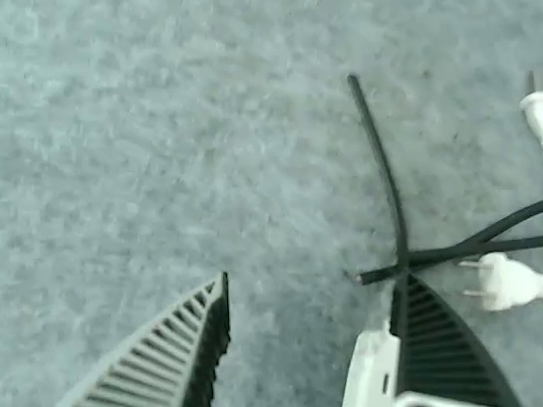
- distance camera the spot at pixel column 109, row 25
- about 9 inches
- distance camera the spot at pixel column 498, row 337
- about 8 inches
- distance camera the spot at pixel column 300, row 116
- about 9 inches
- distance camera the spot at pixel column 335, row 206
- about 8 inches
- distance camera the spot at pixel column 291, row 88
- about 9 inches
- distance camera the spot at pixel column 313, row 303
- about 7 inches
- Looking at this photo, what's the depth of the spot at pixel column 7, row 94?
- about 9 inches
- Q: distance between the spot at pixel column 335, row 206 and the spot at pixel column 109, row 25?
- about 6 inches
